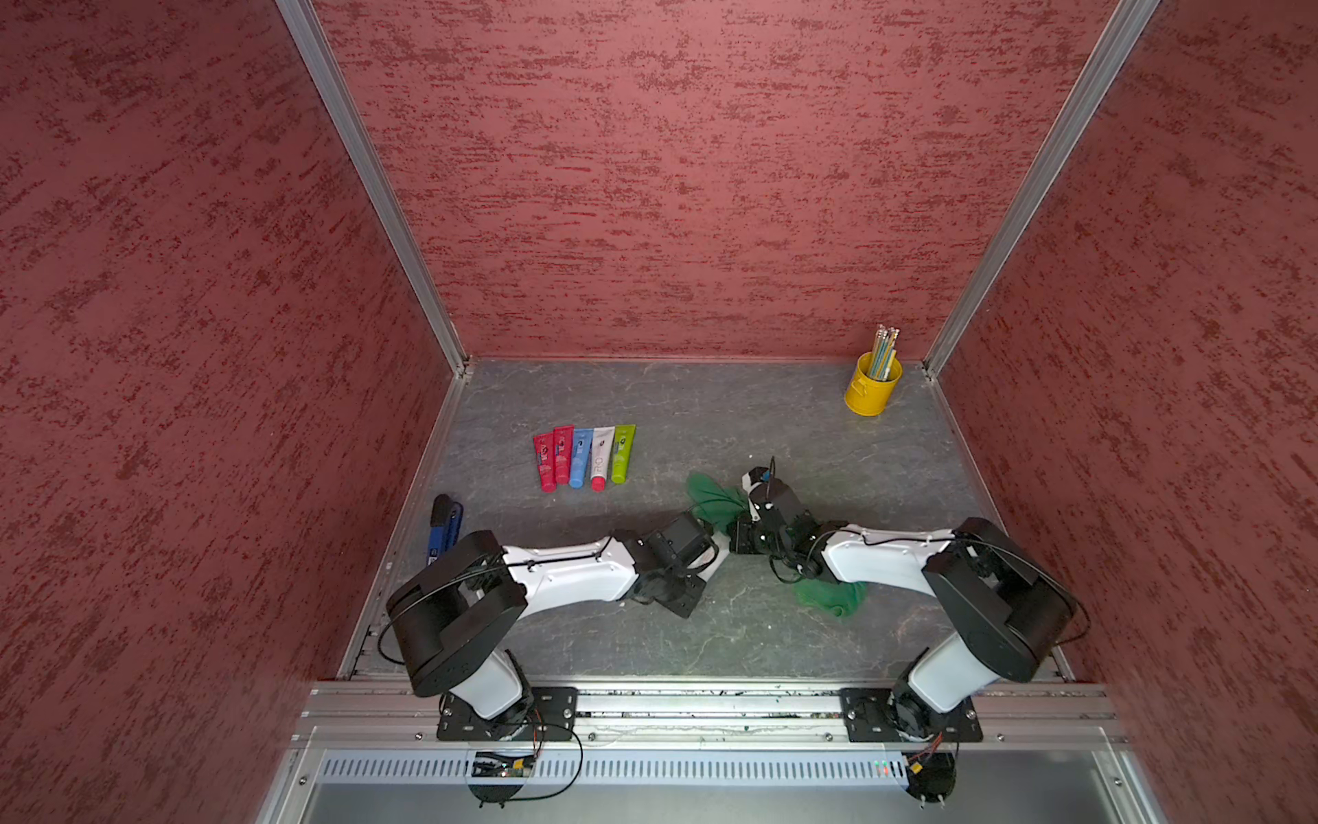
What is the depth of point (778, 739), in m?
0.745
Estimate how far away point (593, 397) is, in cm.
117.1
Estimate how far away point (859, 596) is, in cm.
86.3
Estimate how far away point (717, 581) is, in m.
0.889
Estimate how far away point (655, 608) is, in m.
0.859
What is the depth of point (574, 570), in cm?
54.4
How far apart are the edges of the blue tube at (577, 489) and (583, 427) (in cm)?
14.7
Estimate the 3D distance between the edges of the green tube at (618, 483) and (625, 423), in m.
0.144
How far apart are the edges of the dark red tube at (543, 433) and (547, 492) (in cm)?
14.4
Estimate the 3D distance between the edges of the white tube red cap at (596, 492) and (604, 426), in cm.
15.8
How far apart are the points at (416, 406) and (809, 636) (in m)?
0.916
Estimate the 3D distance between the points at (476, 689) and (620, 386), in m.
0.737
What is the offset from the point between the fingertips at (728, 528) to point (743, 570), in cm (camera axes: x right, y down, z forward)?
2.4, 6.9, -3.4
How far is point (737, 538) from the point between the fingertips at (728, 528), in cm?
10.9
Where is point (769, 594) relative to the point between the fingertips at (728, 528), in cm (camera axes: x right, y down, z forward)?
6.7, 10.4, -5.6
